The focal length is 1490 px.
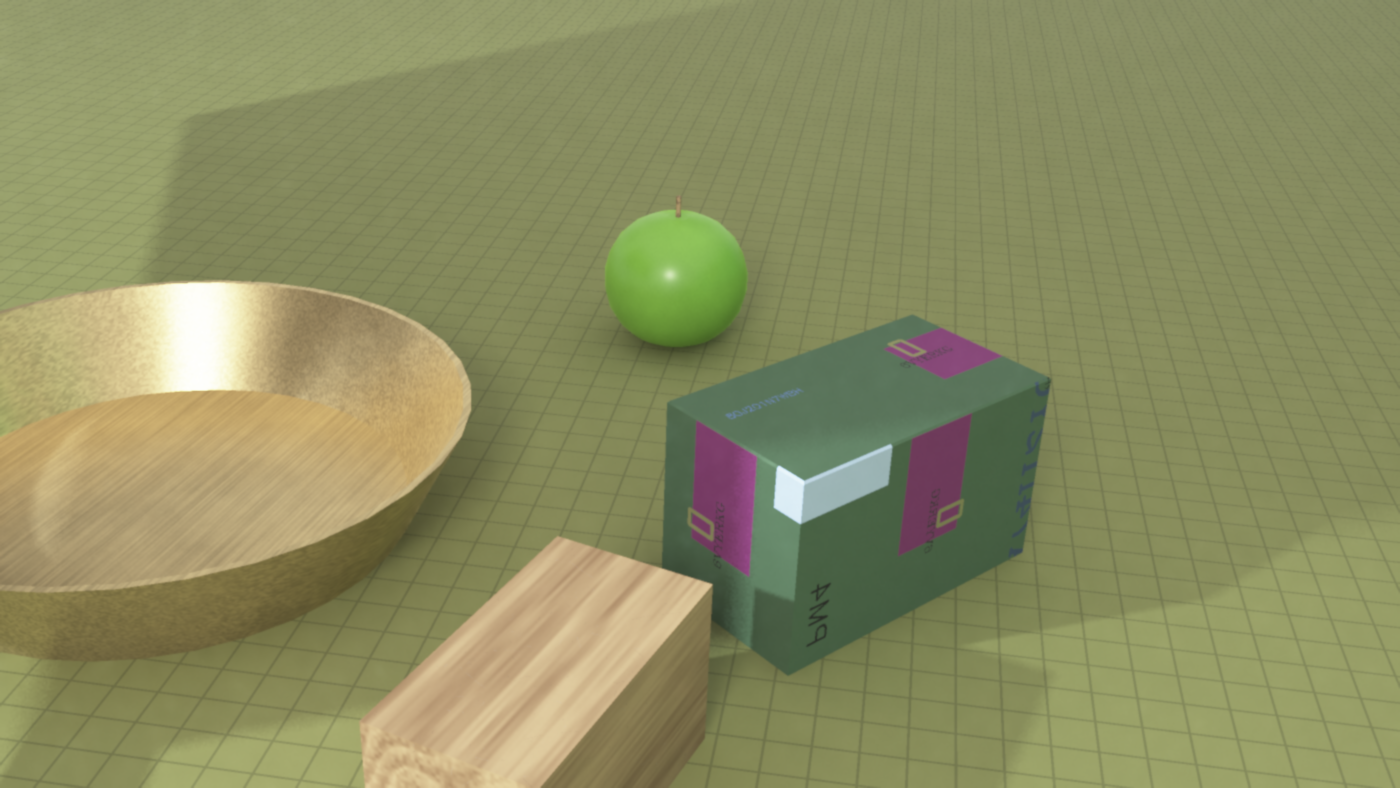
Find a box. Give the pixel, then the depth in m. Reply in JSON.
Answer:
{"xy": [850, 484], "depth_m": 0.486}

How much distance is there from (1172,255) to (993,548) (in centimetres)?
36.7

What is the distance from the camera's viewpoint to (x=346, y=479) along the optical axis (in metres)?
0.601

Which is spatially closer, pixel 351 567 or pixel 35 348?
pixel 351 567

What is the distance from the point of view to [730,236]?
0.714 m

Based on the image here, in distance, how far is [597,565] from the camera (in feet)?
1.495

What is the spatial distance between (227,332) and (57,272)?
0.173 metres

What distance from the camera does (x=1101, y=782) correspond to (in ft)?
1.528

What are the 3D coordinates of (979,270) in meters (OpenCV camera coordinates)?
(0.155, -0.069, 0.831)

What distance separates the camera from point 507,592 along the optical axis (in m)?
0.441

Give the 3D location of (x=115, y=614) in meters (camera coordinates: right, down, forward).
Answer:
(-0.185, 0.070, 0.473)

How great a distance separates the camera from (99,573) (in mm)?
537

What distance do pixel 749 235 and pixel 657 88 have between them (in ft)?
0.980

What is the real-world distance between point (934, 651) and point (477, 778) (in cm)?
20.0

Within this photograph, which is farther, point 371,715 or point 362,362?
point 362,362

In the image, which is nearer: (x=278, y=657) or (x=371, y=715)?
(x=371, y=715)

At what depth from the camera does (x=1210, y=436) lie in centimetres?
66.9

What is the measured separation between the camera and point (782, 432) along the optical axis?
498 mm
